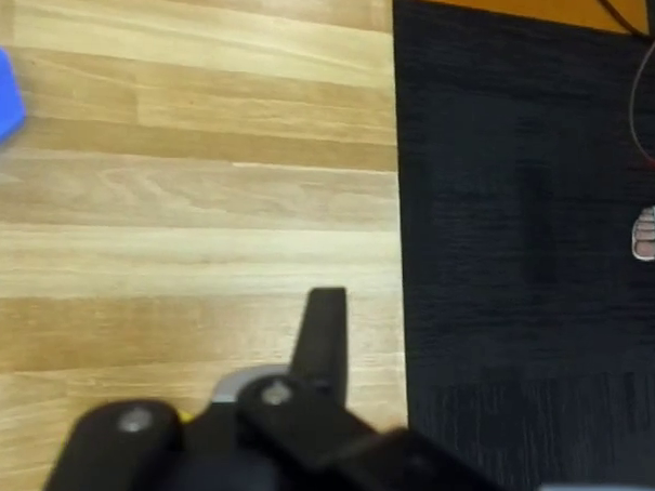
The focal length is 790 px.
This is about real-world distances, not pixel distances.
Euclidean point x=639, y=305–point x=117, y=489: 139.4 cm
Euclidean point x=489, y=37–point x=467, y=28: 4.5 cm
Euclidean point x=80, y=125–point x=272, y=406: 23.0 cm
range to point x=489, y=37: 130.5 cm
